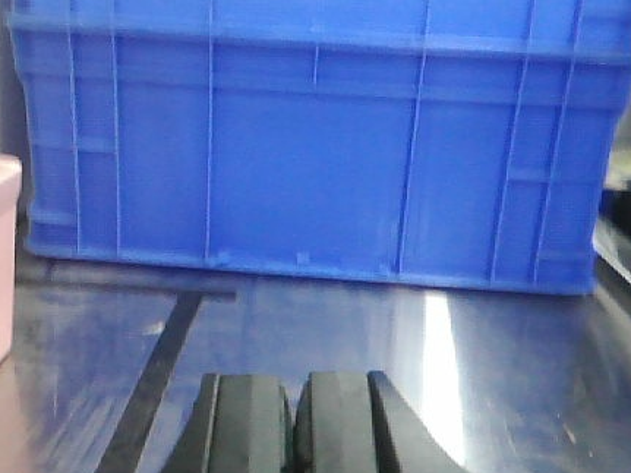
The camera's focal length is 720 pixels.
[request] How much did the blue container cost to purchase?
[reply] The photo cannot show its price.
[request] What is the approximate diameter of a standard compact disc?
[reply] Approximately 12 centimetres
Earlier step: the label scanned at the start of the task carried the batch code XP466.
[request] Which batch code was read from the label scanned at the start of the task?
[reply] The batch code was XP466.
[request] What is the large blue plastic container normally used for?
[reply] Storing and transporting items
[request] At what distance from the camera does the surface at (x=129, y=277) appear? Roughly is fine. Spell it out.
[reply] Five hundred fifteen millimetres.
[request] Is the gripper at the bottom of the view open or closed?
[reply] It appears closed or nearly closed.
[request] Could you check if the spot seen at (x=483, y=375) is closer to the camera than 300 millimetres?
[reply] Nope.
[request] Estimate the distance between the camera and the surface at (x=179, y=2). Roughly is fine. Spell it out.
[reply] Four hundred eighty-two millimetres.
